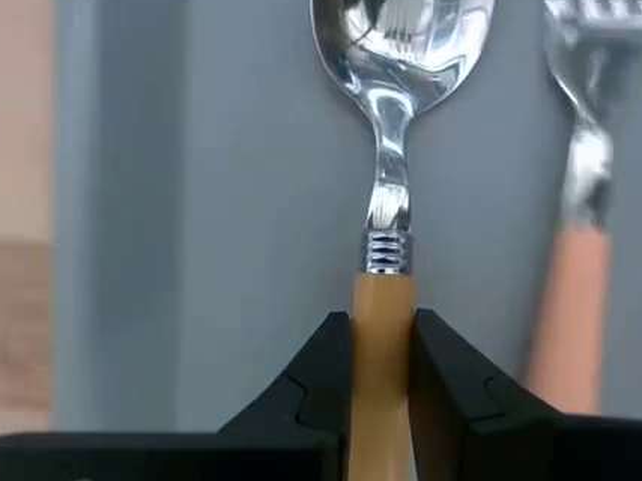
### What's the distance from my viewpoint to point (125, 92), in cm? Just the number.
12.2

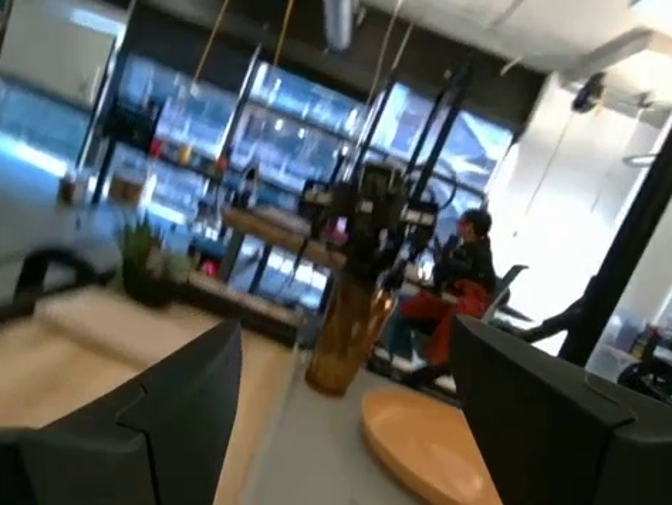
### What's the distance from my viewpoint to point (144, 242), in cm? Just the number.
67.1

